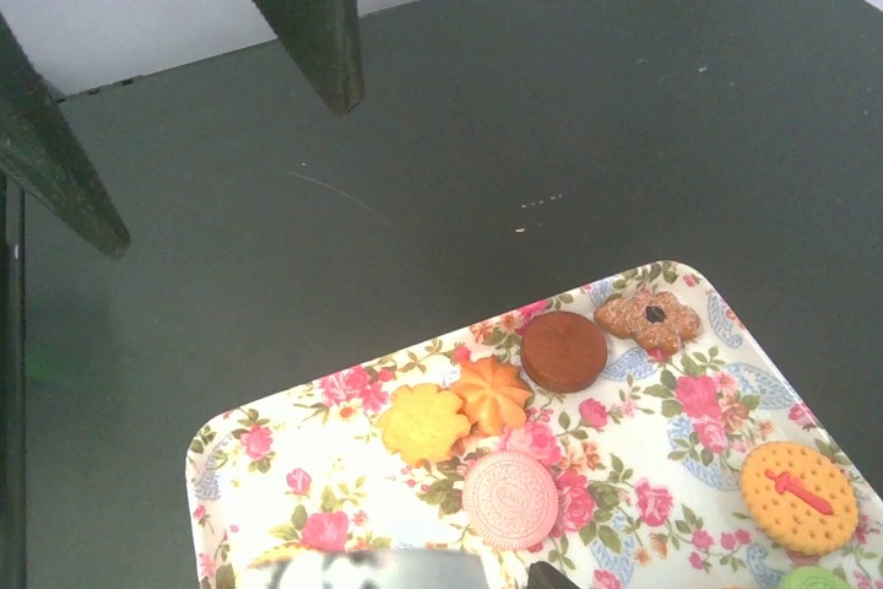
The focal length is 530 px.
From the viewpoint of someone facing the lens, which side is the pink round cookie at [508, 485] on when compared to the round golden biscuit at [796, 490], right or left?
A) right
B) left
A
Picture this frame reflected across its vertical center line. On which side of the pink round cookie at [508, 485], right or left, does the round golden biscuit at [796, 490] land?
A) right
B) left
B
